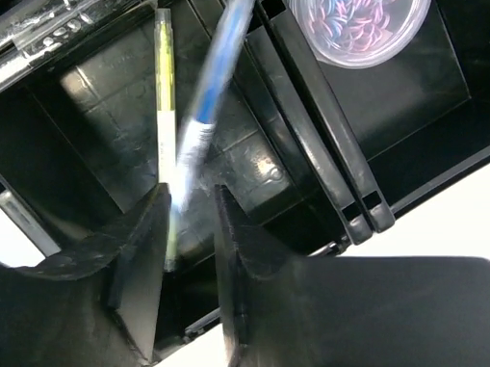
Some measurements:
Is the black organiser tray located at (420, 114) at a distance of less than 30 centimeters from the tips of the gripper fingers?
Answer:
yes
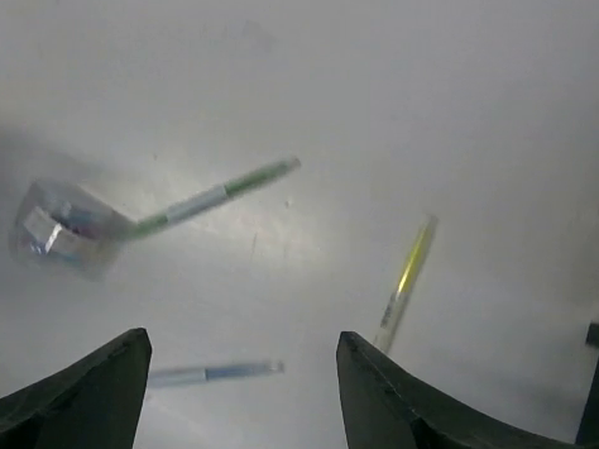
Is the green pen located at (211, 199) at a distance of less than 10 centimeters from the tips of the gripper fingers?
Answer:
no
